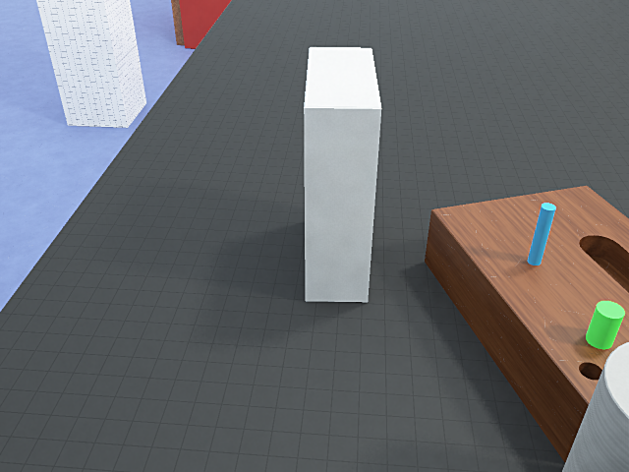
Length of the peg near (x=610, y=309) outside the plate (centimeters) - 1.9 centimetres
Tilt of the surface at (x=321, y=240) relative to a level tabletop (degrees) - 90 degrees
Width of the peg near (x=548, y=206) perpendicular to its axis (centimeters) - 0.7 centimetres
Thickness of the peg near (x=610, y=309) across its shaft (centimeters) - 1.2 centimetres
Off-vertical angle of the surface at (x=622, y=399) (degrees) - 89 degrees
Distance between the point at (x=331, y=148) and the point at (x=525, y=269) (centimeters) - 12.1 centimetres
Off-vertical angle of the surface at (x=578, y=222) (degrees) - 90 degrees
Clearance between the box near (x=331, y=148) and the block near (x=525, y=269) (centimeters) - 3.9 centimetres
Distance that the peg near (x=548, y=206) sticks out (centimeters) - 3.5 centimetres
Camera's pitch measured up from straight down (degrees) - 55 degrees
